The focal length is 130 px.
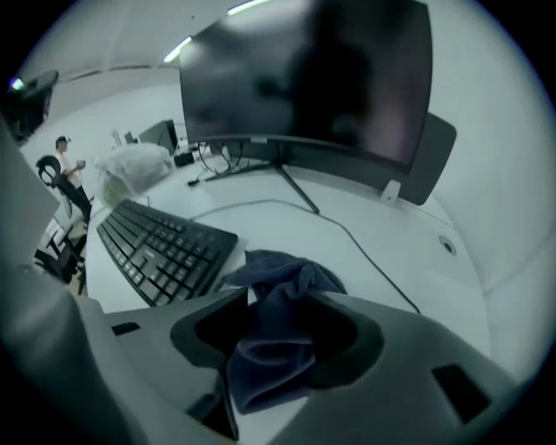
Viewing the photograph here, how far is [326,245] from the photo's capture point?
0.615ft

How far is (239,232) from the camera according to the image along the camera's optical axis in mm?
204

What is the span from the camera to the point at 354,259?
0.17 meters

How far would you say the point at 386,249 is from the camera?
17.6 centimetres

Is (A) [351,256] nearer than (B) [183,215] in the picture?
Yes

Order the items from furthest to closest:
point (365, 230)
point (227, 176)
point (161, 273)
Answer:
point (227, 176) > point (365, 230) > point (161, 273)

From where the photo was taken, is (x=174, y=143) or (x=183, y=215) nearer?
(x=183, y=215)

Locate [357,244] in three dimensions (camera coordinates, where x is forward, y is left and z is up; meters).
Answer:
(0.186, -0.125, -0.032)

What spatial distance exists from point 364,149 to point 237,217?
252mm

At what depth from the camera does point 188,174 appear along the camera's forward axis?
40.5 centimetres

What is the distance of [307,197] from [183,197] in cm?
30.1

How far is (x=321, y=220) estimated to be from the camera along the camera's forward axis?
226 mm

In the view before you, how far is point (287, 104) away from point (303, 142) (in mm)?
77

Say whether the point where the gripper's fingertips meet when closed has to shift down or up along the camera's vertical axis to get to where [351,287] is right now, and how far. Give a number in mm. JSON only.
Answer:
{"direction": "down", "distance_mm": 25}

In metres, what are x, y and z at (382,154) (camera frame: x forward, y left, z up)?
(0.170, -0.176, 0.118)

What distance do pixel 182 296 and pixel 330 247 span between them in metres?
0.20

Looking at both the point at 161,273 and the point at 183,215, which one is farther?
the point at 183,215

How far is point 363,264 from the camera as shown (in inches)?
6.37

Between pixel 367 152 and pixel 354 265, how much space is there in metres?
0.19

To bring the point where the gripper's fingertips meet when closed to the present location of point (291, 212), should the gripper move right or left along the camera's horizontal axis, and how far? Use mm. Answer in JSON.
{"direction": "right", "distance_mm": 32}

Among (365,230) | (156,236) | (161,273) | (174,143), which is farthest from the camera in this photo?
(174,143)

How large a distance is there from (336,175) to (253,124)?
0.27 metres

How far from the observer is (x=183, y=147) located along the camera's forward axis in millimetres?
550

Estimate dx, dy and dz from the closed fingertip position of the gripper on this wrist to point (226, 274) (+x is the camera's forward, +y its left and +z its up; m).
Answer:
(0.044, 0.057, -0.009)

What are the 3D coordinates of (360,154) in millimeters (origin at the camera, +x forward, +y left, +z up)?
(192, -145, 123)

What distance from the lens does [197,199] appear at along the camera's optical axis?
0.28 meters

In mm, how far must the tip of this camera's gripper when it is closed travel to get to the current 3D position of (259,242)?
90
